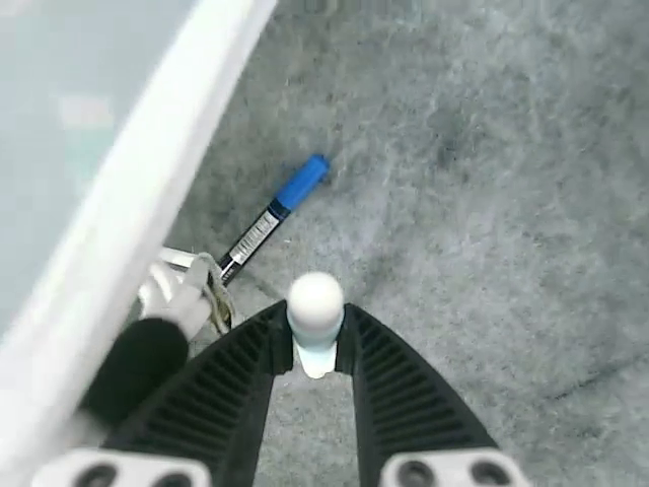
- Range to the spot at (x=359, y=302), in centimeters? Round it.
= 23
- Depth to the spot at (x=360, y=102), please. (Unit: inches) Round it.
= 8
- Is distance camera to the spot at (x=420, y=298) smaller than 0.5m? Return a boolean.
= true
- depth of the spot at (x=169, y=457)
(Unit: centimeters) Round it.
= 8
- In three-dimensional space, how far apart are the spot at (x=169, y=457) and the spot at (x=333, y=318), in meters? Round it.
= 0.05
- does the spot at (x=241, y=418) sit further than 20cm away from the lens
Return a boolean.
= false
